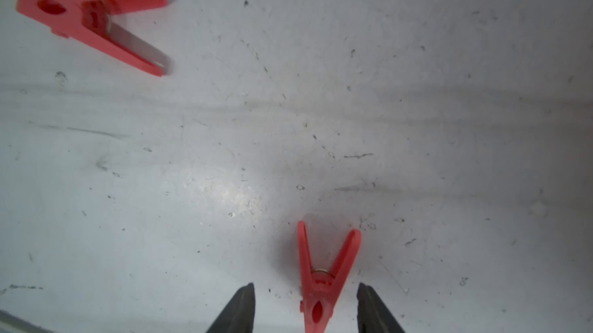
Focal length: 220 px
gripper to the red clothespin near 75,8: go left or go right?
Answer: Easy: left.
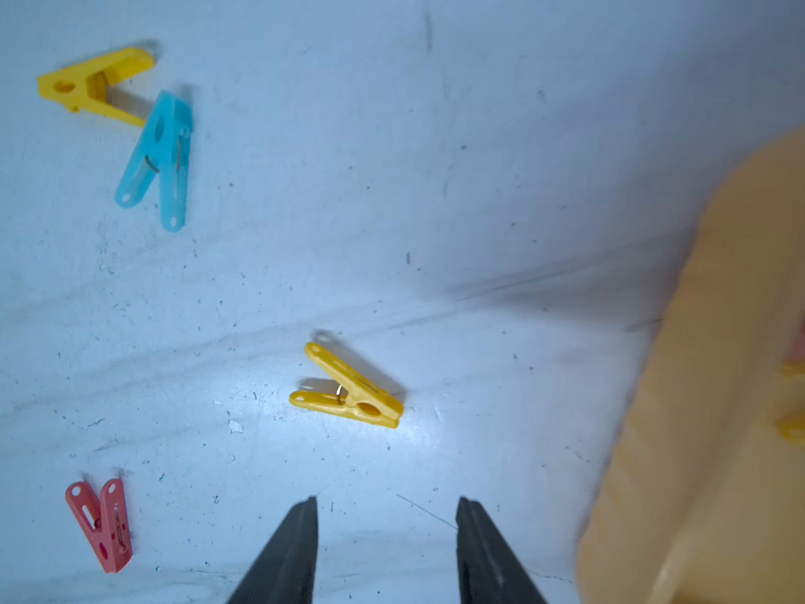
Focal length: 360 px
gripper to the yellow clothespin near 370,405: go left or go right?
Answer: Easy: left.
